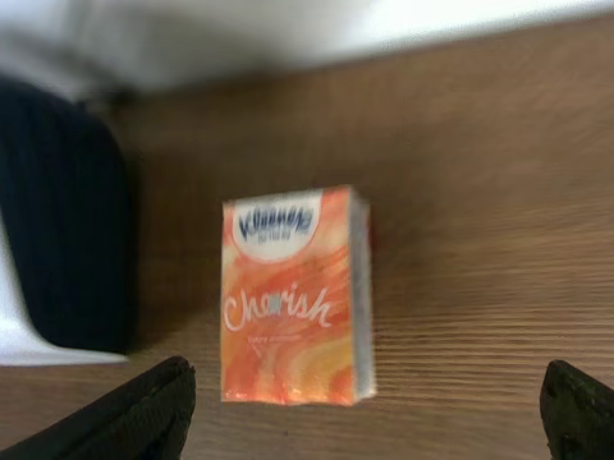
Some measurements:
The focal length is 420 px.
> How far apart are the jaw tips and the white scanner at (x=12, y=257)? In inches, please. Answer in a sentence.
I'd put it at 5.0 inches.
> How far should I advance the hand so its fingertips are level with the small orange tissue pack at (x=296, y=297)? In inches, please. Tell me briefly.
Roughly 1.6 inches ahead of the tips.
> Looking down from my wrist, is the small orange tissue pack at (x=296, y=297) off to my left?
yes
